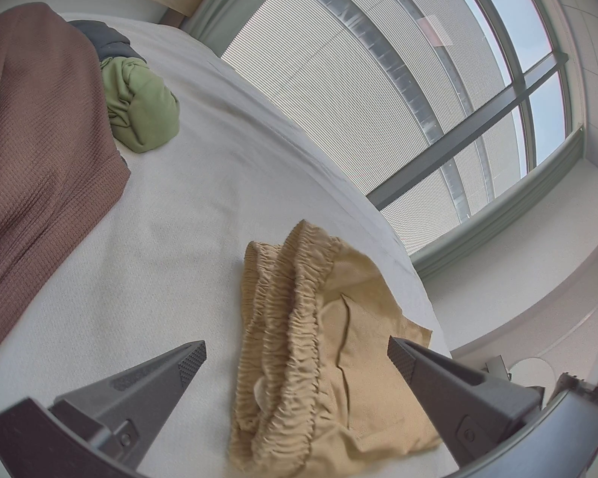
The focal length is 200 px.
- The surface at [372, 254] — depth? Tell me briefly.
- 483 mm.
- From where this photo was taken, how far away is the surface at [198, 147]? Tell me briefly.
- The surface at [198, 147] sits about 206 mm away.
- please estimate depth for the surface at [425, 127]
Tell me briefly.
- Estimated at 1088 mm.
